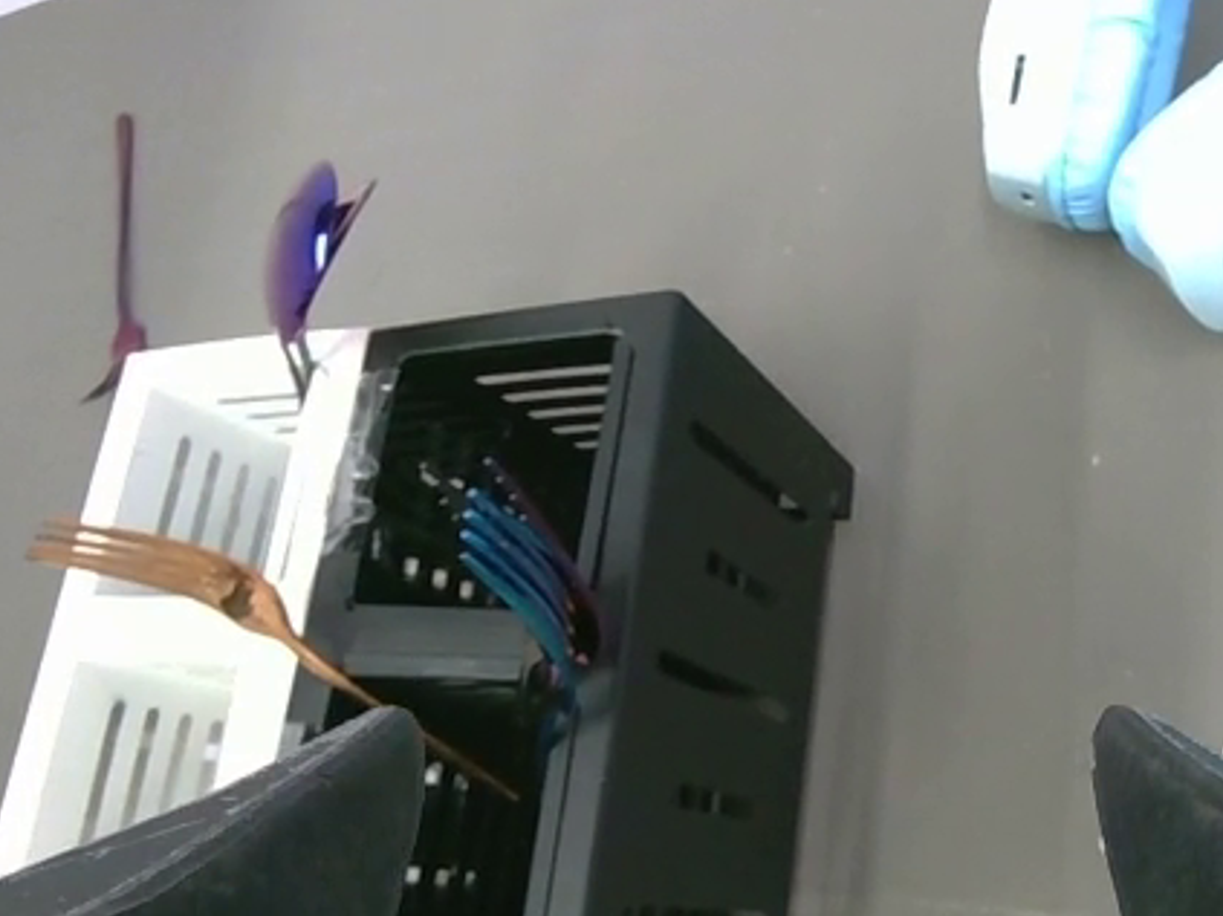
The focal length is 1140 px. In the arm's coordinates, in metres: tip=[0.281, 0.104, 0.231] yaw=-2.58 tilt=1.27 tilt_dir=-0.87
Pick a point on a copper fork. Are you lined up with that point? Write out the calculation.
Copper fork: pixel (137, 556)
Where the gripper would land if lowered vertically: (1064, 886)
Offset right in the image ≈ -0.183 m
Offset up in the image ≈ 0.068 m
Image right, in the arm's axes = (cos(yaw), sin(yaw)) = (cos(-2.58), sin(-2.58)) = (-0.846, -0.533)
Image up, in the arm's axes = (-sin(yaw), cos(yaw)) = (0.533, -0.846)
Move = offset right · image right + offset up · image up = -0.183 · (-0.846, -0.533) + 0.068 · (0.533, -0.846) = (0.191, 0.040) m
Goal = tip + move = (0.281, 0.104) + (0.191, 0.040) = (0.472, 0.144) m
Length of the move = √(0.191² + 0.040²) = 0.195 m
Lined up (within 0.02 m)? 0.195 ≥ 0.02, so no
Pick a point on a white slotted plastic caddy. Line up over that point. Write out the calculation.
White slotted plastic caddy: pixel (157, 706)
Where the gripper would land if lowered vertically: (1064, 886)
Offset right in the image ≈ -0.272 m
Offset up in the image ≈ 0.058 m
Image right, in the arm's axes = (cos(yaw), sin(yaw)) = (cos(-2.58), sin(-2.58)) = (-0.846, -0.533)
Image up, in the arm's axes = (-sin(yaw), cos(yaw)) = (0.533, -0.846)
Move = offset right · image right + offset up · image up = -0.272 · (-0.846, -0.533) + 0.058 · (0.533, -0.846) = (0.261, 0.096) m
Goal = tip + move = (0.281, 0.104) + (0.261, 0.096) = (0.542, 0.200) m
Length of the move = √(0.261² + 0.096²) = 0.278 m
Lined up before moving (within 0.02 m)? 0.278 ≥ 0.02, so no
